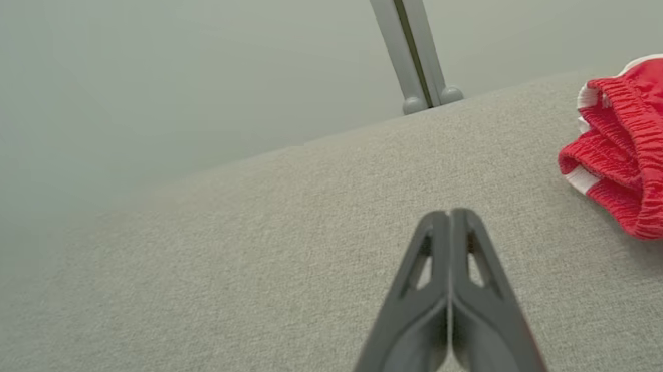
Question: Can you tell how much farther the camera is from pixel (457, 130) than from pixel (637, 130)? Measure in inches. Answer in a sentence.
Answer: I'd say 7.9in.

Question: Camera-to-pixel (639, 122) range? Measure in inches. Tell me briefly.
Answer: Depth: 9.3in.

Question: Camera-to-pixel (243, 266) range? Measure in inches. Answer in a sentence.
Answer: Its depth is about 14.8in.

Question: How far away does pixel (623, 118) sit from the point where this was shot? Measure in inches. Answer in a sentence.
Answer: The depth is 9.8in.

Question: From where this photo was taken, how far away is pixel (78, 20)? Measure in inches. Answer in a sentence.
Answer: It's roughly 35.6in from the lens.

Question: Not the pixel distance, the real one: how far is pixel (78, 20) from pixel (637, 130)? Measure in inches. Tell me briefly.
Answer: About 36.0in.

Question: Can you tell how far pixel (335, 79) is from the camera? Measure in inches. Answer in a sentence.
Answer: The camera is 35.0in from pixel (335, 79).

